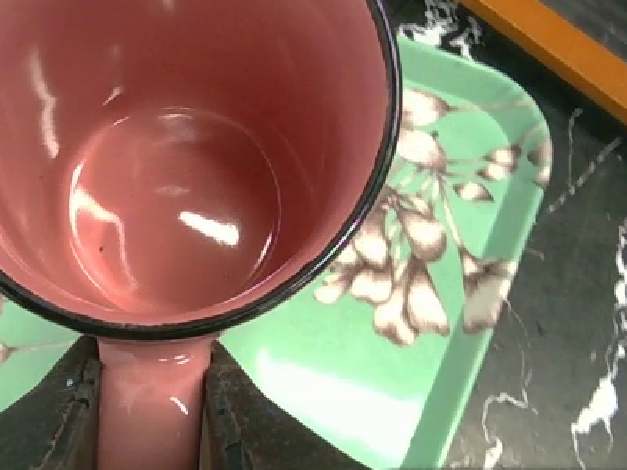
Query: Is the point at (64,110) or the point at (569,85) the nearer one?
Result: The point at (64,110)
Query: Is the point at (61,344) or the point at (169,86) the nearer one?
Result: The point at (169,86)
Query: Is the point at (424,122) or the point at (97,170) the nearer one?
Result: The point at (97,170)
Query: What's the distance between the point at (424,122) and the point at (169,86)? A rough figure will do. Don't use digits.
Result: Twenty-two centimetres
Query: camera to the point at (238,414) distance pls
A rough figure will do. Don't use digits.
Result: Ten centimetres
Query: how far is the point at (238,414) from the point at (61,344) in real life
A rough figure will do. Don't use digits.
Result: Twenty-three centimetres
